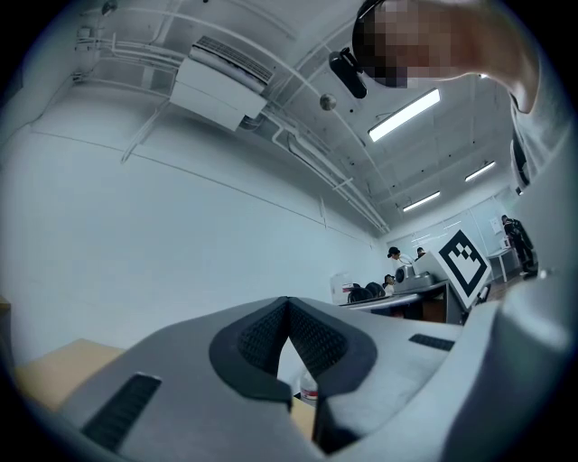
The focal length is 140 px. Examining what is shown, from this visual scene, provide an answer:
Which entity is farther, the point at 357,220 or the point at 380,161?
the point at 357,220

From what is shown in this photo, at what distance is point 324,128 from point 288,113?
3.260ft

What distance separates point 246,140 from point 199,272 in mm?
1961

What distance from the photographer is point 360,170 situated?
335.2cm

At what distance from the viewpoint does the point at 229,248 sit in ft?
3.660

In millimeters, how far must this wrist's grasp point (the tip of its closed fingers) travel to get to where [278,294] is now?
1292

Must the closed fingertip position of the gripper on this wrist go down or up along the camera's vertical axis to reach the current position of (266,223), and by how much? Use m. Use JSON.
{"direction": "up", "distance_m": 0.136}

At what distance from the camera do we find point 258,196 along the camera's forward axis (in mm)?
1571

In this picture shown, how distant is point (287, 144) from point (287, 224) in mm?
1094

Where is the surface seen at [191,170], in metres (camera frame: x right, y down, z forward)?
(-0.937, -0.579, 1.097)

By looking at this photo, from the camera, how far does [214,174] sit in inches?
49.68

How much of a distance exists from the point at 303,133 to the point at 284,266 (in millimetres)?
1902

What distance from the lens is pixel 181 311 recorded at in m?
0.695

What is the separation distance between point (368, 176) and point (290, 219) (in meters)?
3.240

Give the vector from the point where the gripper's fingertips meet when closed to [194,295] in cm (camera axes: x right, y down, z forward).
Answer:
(-67.4, 40.6, 69.0)

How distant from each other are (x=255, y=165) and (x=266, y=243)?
1111mm

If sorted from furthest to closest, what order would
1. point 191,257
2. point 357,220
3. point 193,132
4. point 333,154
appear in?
1. point 357,220
2. point 333,154
3. point 193,132
4. point 191,257

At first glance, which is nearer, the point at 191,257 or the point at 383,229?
the point at 191,257

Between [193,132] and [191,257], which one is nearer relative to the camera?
[191,257]

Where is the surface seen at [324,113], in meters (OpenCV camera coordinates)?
(0.639, -2.108, 1.957)

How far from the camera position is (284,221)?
67.36 inches

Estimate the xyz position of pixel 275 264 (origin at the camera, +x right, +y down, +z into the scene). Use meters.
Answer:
(-0.143, 0.351, 1.368)

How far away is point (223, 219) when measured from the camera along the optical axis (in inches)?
46.08

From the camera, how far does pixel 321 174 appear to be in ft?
6.911

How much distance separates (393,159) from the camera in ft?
9.398

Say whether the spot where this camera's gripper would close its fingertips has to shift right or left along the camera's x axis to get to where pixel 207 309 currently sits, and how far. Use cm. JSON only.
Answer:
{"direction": "left", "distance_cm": 59.5}

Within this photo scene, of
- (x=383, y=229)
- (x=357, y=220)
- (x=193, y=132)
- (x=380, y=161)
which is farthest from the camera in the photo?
(x=383, y=229)
